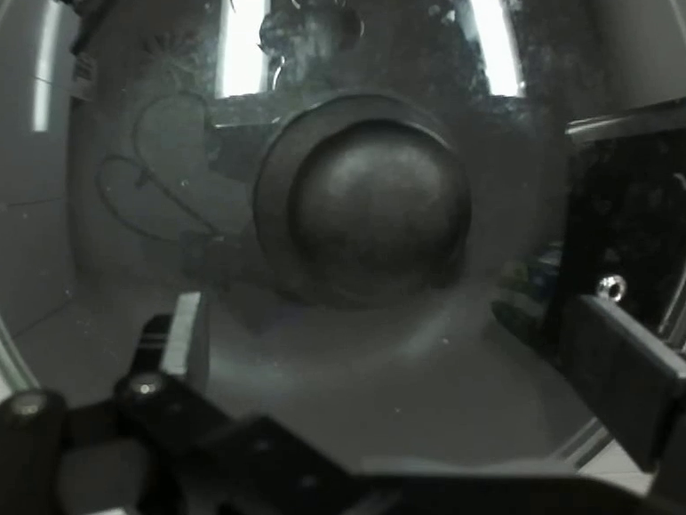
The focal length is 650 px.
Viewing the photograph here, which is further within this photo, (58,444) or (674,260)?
(674,260)

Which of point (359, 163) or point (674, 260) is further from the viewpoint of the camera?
point (674, 260)

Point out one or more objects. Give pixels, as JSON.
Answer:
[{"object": "lid", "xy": [366, 367]}]

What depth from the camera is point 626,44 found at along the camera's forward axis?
0.683ft

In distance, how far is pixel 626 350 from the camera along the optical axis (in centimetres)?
14.4

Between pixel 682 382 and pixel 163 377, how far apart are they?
97 mm

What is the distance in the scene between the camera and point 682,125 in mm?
212

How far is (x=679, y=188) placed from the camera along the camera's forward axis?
0.707 ft

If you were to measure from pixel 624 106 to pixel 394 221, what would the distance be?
9.0cm

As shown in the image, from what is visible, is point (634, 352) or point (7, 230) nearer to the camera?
point (634, 352)

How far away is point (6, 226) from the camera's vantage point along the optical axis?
18.9 centimetres

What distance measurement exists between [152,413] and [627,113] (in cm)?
17.5

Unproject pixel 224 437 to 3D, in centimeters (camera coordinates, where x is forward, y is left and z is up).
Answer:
(9.4, 1.7, -2.6)

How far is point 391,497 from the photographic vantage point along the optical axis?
0.285ft

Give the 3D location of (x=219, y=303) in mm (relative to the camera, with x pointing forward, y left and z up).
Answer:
(210, 41, -15)

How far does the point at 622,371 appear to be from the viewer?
0.145 metres

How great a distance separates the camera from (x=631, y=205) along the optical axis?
21.7cm

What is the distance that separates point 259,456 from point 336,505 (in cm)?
1.3
